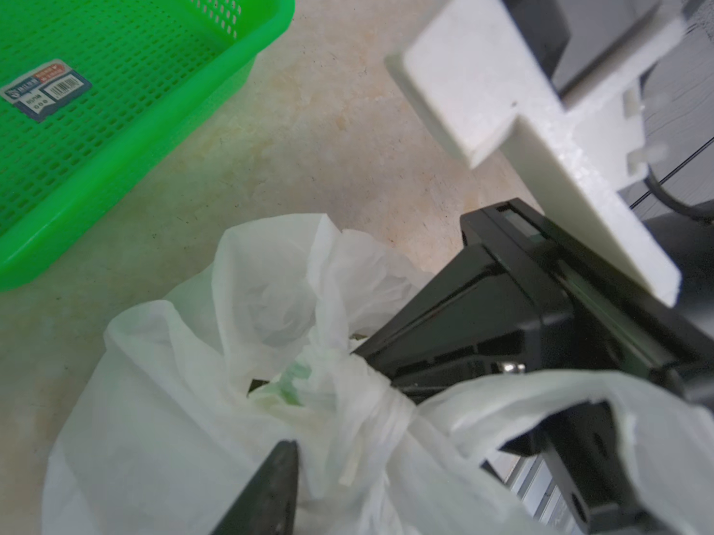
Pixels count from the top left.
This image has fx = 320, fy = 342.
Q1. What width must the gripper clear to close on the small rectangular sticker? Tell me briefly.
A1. About 3.7 cm, judging by the image.

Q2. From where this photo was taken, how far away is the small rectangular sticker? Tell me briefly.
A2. Its depth is about 27.1 cm.

